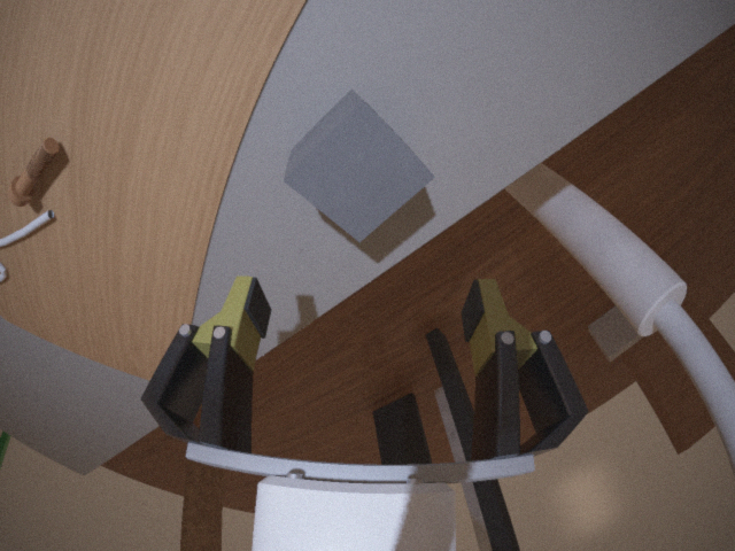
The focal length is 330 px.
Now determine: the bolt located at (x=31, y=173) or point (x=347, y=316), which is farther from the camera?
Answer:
Point (x=347, y=316).
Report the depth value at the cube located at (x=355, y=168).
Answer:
11.8 cm.
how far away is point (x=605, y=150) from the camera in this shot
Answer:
103.1 cm.
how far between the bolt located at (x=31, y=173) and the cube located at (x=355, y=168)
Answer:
18.7 cm.
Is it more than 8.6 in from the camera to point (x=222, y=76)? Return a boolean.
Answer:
False
